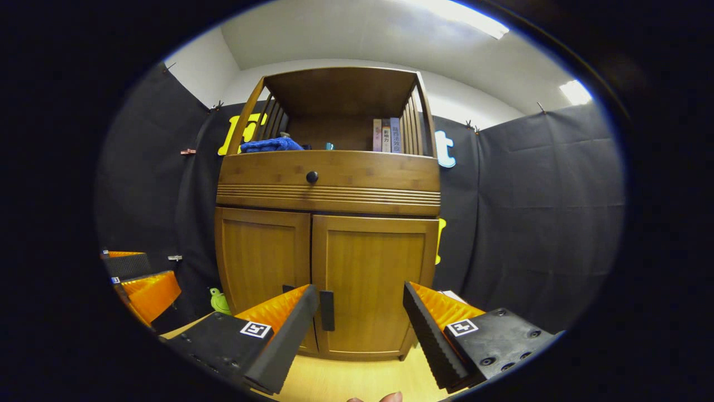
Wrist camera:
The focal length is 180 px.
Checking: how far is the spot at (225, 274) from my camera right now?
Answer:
~0.316 m.
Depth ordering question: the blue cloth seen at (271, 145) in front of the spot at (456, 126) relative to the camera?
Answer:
Yes.
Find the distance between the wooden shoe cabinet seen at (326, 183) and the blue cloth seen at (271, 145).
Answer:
~0.200 m.
